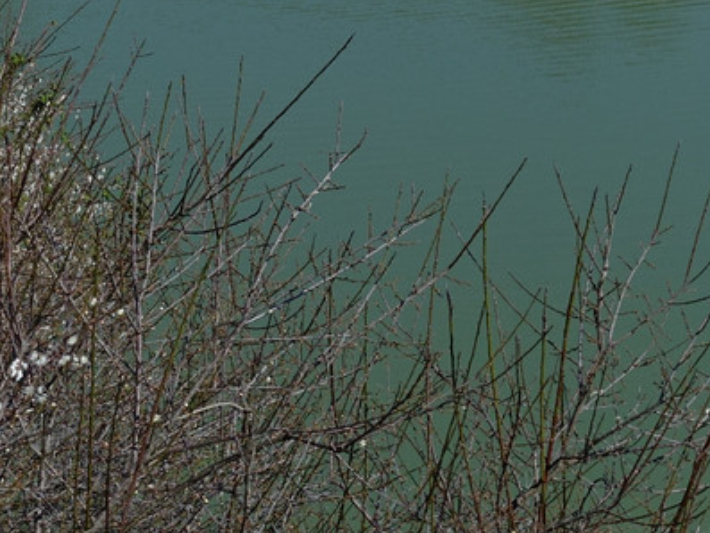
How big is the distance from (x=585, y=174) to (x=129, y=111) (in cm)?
433

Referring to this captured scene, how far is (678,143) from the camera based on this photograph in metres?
19.2

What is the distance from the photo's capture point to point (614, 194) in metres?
18.1

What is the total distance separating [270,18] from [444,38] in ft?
6.73

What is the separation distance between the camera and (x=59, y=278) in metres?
7.74

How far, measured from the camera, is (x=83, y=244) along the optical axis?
922 cm

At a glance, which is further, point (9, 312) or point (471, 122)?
point (471, 122)

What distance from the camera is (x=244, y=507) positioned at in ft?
22.0

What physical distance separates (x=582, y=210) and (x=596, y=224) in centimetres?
68

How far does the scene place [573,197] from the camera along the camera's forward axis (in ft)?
59.6

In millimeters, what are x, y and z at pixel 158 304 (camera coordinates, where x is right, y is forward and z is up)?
(-995, 10075, -194)

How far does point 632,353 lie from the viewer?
13926 millimetres

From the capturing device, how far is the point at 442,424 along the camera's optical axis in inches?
473

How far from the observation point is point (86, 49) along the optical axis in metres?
19.9

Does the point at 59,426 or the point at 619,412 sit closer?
the point at 59,426

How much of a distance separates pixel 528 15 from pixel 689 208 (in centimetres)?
611

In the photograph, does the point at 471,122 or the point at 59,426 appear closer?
the point at 59,426

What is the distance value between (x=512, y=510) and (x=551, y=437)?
0.92 ft

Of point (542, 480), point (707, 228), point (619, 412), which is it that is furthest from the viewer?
point (707, 228)

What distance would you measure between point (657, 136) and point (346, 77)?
3328mm

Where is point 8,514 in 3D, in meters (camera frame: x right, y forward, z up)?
(-1.31, 7.56, -0.94)

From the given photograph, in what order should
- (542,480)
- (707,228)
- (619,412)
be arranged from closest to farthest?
1. (542,480)
2. (619,412)
3. (707,228)

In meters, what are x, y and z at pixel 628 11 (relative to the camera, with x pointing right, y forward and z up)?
(3.28, 23.88, 3.05)
